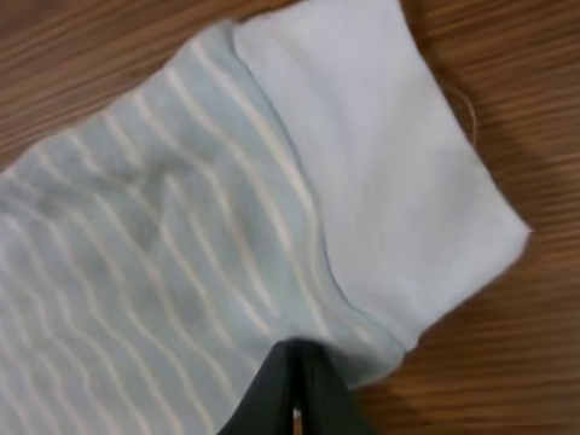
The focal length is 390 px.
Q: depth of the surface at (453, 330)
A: around 8.8 cm
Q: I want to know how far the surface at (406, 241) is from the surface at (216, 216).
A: around 4.5 cm
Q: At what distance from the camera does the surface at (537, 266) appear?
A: around 8.1 cm
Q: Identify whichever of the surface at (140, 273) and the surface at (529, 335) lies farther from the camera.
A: the surface at (140, 273)
